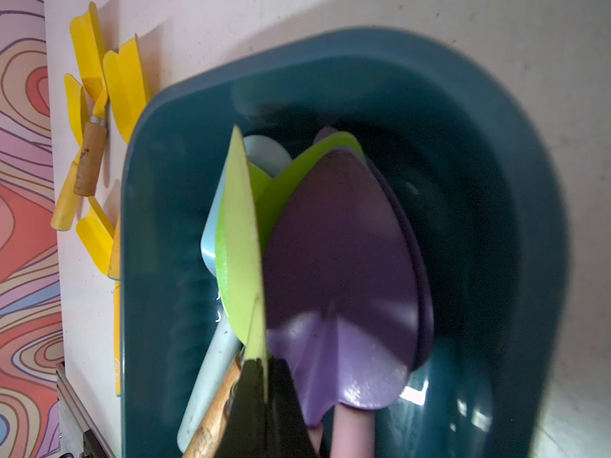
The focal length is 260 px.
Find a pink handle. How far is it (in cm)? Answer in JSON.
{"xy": [353, 434], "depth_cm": 11.1}
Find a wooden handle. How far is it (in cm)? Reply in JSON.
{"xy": [96, 132], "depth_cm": 30.2}
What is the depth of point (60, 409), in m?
0.53
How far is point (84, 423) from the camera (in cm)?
44.4
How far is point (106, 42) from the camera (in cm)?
30.7
